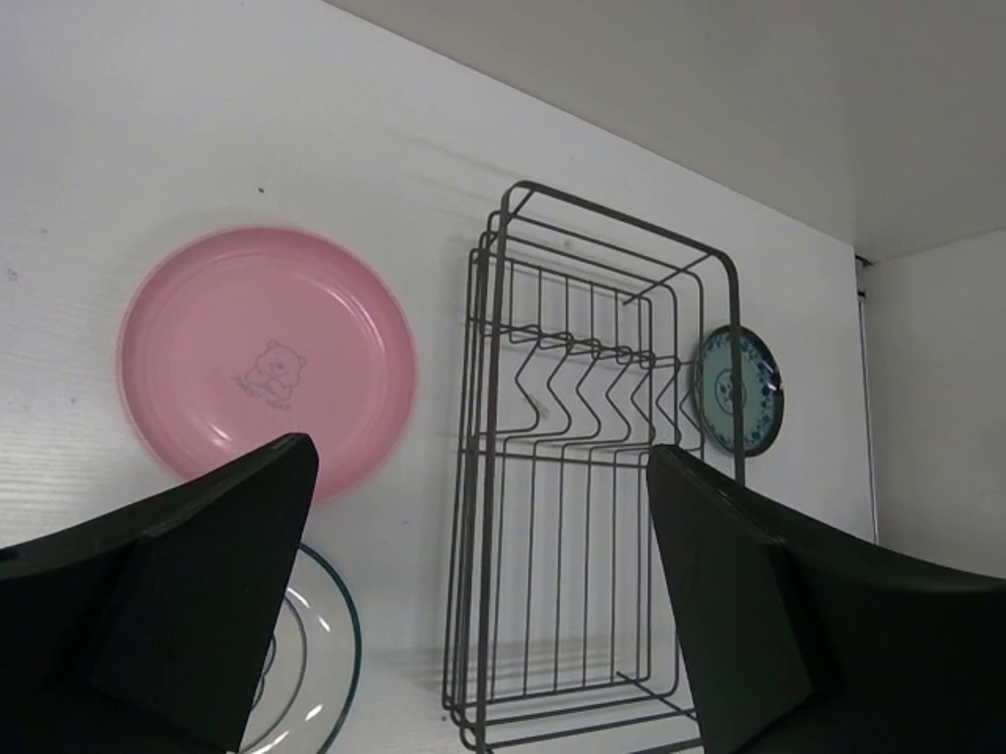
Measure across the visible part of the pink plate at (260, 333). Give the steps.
Actual size ≈ 19.6 cm
Opposite edges: (122, 334), (414, 383)
Size in the image = √((414 − 122)² + (383 − 334)²) = 296 px
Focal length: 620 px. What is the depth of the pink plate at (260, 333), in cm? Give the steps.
Depth = focal length × actual size / size in the image = 620 × 19.6 / 296 = 41.1 cm
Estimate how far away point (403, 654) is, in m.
0.462
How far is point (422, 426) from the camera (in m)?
0.498
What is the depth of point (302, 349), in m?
0.451
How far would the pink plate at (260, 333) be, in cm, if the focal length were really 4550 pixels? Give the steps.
Depth = focal length × actual size / size in the image = 4550 × 19.6 / 296 = 301.3 cm
